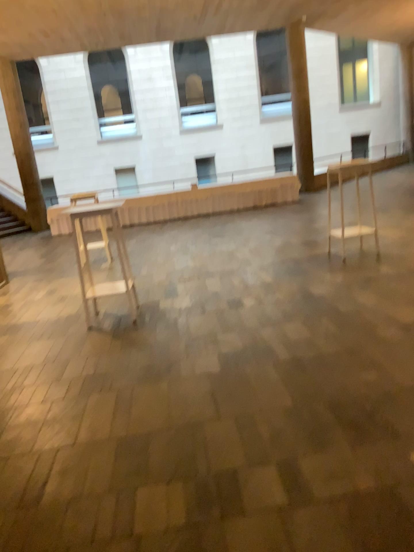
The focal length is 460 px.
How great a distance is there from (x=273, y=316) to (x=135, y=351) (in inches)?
51.2

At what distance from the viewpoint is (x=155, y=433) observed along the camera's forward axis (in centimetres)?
267

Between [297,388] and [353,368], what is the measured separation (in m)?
0.45

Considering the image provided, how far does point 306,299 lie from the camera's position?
15.0 feet

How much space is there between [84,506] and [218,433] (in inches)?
31.4

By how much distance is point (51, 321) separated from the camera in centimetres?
496

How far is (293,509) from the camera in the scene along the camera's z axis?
78.0 inches

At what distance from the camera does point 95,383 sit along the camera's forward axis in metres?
3.39

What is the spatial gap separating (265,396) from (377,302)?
189 cm

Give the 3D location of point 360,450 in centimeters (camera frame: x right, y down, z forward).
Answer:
(77, 90, 229)

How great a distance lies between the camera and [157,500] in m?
2.14

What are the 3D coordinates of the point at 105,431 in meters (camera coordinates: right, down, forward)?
(-0.60, 0.97, 2.75)

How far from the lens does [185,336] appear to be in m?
4.08

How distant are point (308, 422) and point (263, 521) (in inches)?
29.5

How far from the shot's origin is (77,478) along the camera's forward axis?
2.36 metres

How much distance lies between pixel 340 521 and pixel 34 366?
110 inches

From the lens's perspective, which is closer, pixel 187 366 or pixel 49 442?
pixel 49 442

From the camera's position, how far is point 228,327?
413 centimetres

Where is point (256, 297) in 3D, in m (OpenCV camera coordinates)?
(0.53, 0.29, 4.84)
